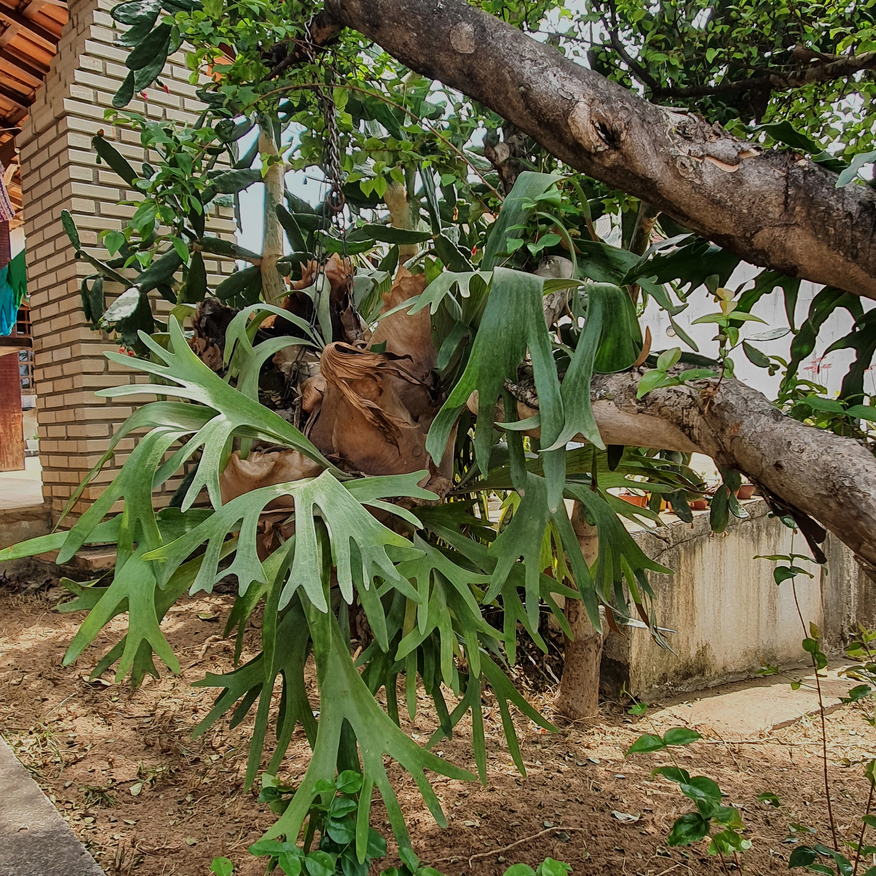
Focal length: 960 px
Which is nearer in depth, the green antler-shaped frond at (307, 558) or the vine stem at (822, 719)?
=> green antler-shaped frond
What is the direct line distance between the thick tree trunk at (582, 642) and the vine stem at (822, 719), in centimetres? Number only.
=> 81.8
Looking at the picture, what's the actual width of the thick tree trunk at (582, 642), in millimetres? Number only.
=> 89
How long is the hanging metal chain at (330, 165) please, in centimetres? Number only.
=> 55.1
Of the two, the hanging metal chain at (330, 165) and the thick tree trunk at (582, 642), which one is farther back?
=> thick tree trunk
